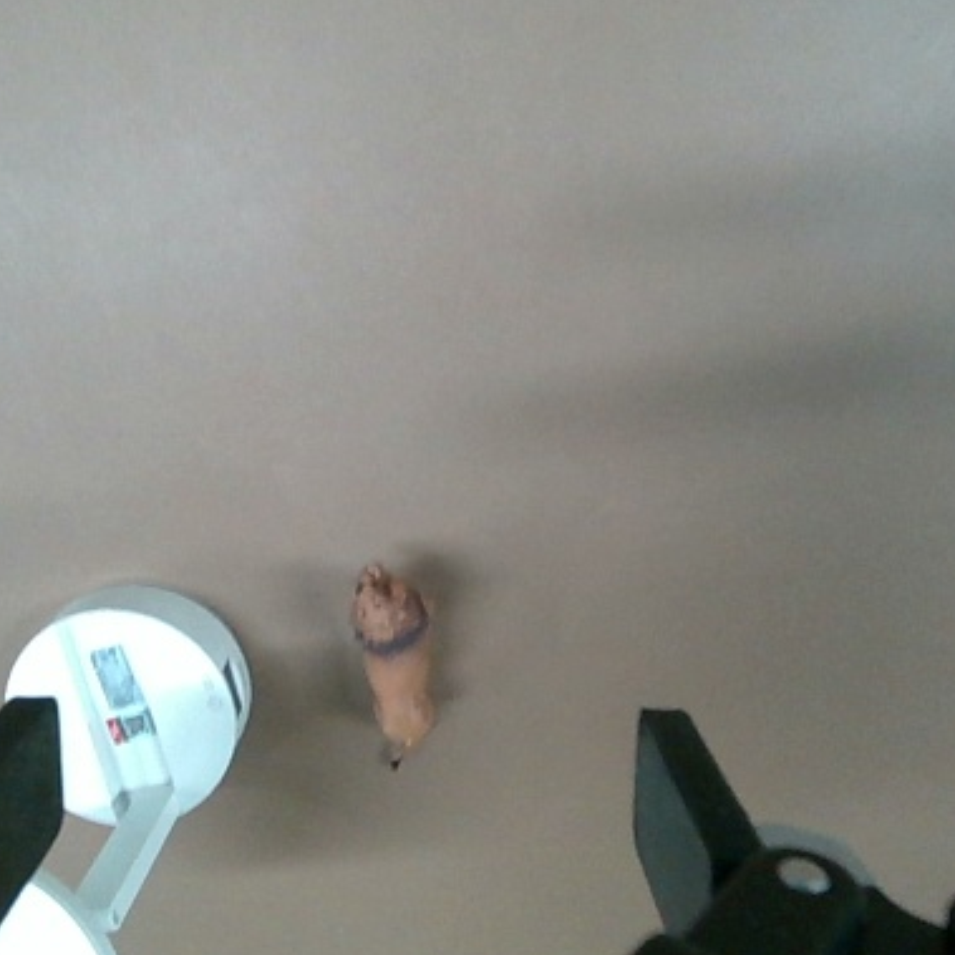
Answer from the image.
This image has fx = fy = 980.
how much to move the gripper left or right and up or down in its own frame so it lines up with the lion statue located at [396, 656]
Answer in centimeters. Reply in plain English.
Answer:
In the tool frame, pointing the fingers straight at the lion statue located at [396, 656] calls for a shift of 0.4 centimeters right and 7.8 centimeters down.
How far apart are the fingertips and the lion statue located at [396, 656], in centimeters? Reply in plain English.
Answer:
Right now, the lion statue located at [396, 656] is 27.6 centimeters from the gripper tips.
